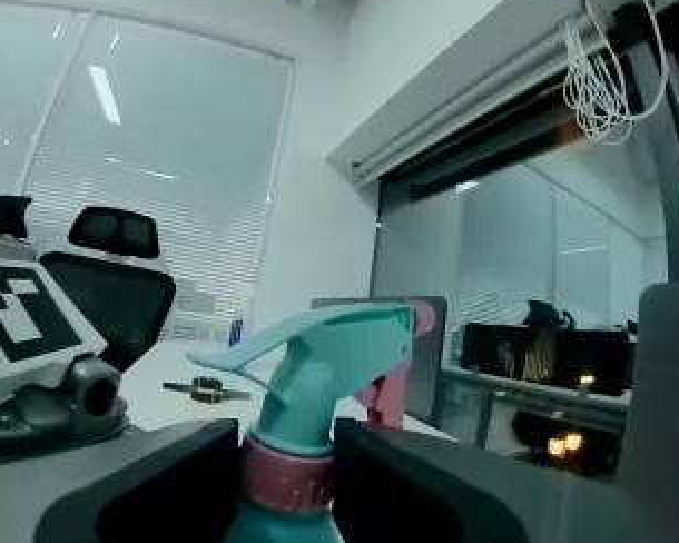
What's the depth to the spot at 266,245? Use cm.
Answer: 159.0
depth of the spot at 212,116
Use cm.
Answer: 151.2
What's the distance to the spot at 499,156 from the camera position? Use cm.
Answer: 137.6
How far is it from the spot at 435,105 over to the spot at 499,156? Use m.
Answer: 0.412
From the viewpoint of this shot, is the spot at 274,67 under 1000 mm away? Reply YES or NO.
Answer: NO
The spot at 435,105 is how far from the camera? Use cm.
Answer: 116.9
